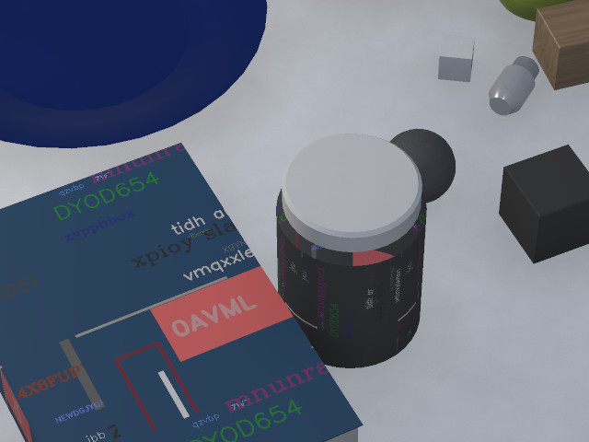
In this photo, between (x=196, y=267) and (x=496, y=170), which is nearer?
(x=196, y=267)

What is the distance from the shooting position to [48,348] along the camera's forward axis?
1040 mm

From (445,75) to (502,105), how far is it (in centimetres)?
4.7

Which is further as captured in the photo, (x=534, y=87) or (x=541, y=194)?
(x=534, y=87)

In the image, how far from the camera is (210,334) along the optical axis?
3.429 feet

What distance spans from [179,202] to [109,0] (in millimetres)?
206

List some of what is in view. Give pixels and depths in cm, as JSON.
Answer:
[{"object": "cube", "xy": [456, 58], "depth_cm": 120.1}, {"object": "jar", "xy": [352, 248], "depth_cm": 99.7}]

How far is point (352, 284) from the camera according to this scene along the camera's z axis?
3.325 ft

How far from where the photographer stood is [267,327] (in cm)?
104.8

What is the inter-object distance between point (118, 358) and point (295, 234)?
0.114 metres

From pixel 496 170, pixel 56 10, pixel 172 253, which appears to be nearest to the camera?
pixel 172 253

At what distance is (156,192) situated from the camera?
111.0 centimetres

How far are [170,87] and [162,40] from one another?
4.6 centimetres

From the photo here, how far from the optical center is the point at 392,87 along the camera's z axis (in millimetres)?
1212

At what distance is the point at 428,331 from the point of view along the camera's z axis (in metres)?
1.090

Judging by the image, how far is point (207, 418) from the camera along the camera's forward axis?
3.315 ft

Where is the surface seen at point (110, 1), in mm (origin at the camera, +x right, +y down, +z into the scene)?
(-115, -137, 1258)

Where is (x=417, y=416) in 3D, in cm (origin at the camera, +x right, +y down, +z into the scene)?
(6.4, 10.3, 105.4)
